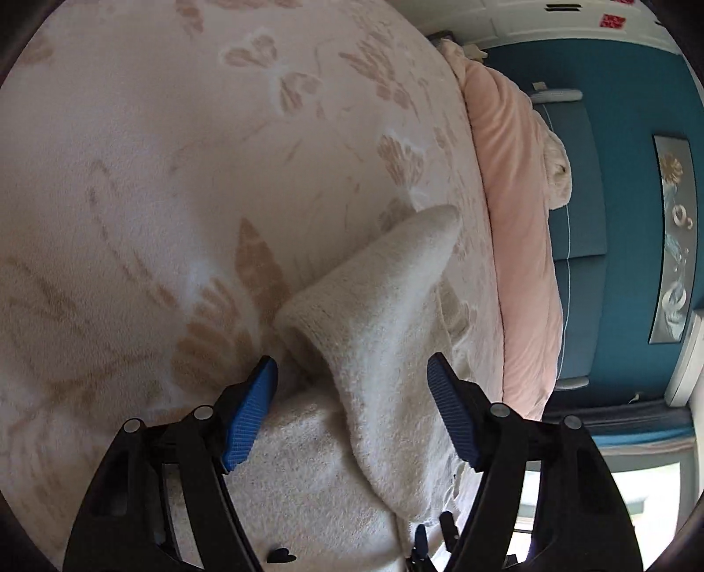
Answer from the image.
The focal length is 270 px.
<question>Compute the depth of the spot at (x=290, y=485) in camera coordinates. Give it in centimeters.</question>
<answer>About 11.3 cm.</answer>
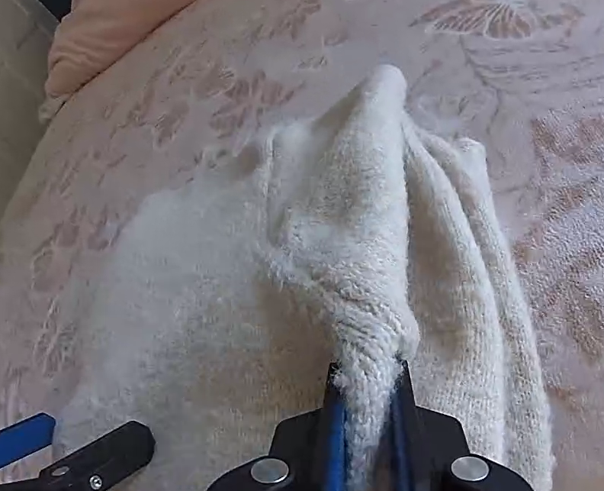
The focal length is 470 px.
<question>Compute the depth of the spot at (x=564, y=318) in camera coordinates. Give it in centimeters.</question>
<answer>About 18.1 cm.</answer>
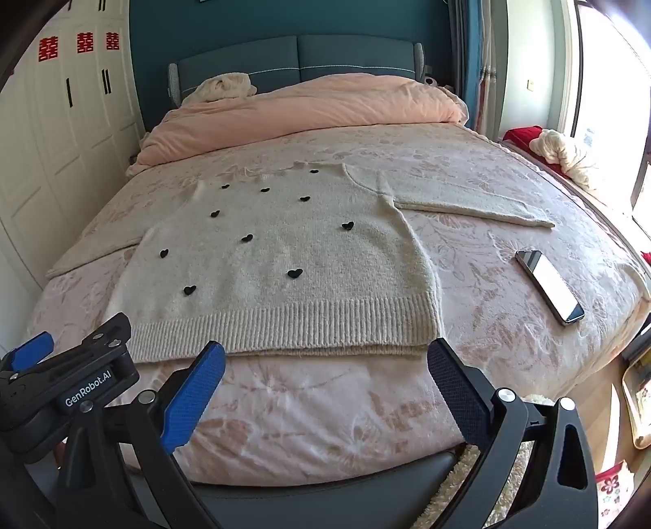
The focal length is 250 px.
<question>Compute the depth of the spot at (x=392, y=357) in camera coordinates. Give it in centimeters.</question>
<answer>About 24.5 cm.</answer>
